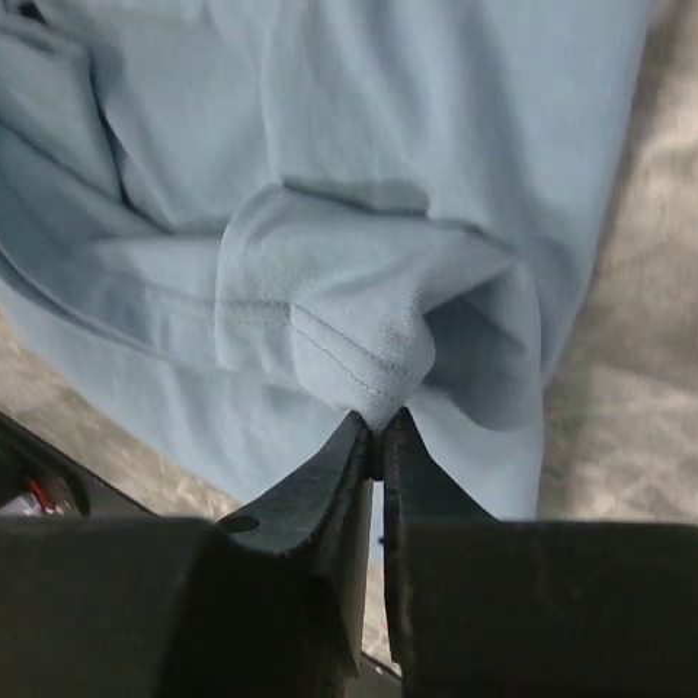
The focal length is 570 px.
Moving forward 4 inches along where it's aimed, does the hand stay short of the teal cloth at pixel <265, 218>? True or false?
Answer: False.
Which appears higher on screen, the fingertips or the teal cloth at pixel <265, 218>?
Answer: The teal cloth at pixel <265, 218>.
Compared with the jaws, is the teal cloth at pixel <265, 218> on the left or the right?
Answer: left
